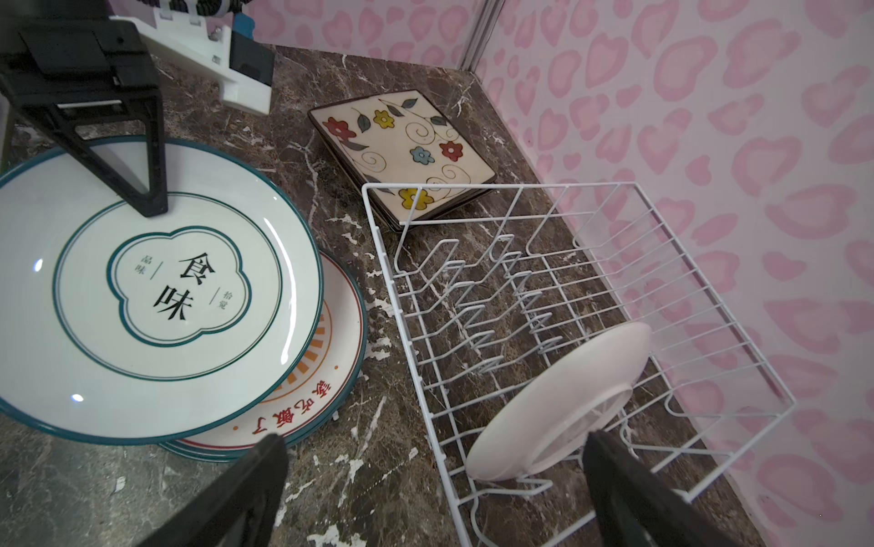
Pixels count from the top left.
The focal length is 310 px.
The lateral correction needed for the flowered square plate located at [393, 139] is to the left.
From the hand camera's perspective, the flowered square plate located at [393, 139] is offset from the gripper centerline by 0.05 m up.
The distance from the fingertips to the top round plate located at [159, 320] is 0.24 m.
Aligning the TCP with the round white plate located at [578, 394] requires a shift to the right.
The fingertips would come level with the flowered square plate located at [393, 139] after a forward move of 0.43 m.
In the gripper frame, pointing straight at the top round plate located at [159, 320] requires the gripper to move down.
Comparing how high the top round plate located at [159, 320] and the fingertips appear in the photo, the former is higher.
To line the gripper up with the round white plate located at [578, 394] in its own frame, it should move 0.10 m right and 0.08 m down.
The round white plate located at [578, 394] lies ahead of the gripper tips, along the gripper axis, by 0.10 m.
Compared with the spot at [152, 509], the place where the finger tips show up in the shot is higher.
